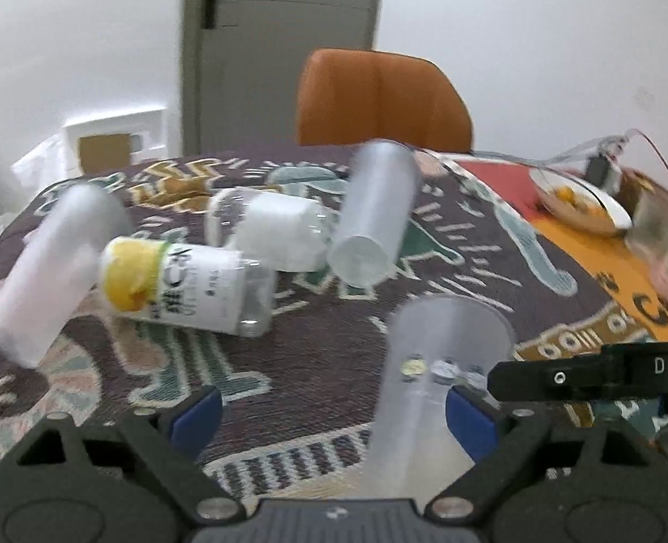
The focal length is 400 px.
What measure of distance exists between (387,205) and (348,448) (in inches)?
8.68

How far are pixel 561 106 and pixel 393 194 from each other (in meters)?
0.86

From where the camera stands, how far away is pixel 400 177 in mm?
404

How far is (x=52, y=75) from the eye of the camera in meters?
1.18

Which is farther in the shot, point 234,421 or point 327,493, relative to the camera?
point 234,421

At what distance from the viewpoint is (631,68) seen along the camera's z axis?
66.3 centimetres

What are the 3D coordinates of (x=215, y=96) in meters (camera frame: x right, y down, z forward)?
(-0.507, -0.758, 1.556)

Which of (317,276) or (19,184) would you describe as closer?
(317,276)

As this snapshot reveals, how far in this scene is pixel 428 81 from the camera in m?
0.89

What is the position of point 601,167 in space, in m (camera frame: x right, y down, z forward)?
(0.505, -0.205, 0.620)

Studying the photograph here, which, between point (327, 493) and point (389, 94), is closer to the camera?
point (327, 493)

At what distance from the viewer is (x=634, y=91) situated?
676mm

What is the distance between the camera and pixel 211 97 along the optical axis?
5.082 feet

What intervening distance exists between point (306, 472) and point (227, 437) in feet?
0.17

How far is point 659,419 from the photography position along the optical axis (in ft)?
0.80

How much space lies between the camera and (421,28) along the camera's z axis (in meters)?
1.35

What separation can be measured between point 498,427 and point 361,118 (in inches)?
33.84

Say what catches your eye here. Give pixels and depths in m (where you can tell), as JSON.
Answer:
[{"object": "yellow-capped bottle", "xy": [189, 286], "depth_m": 0.252}, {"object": "orange chair", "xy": [383, 98], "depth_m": 0.891}, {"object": "fruit bowl", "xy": [582, 200], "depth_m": 0.581}, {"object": "patterned tablecloth", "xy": [318, 345], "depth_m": 0.291}, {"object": "clear bottle", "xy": [270, 232]}]
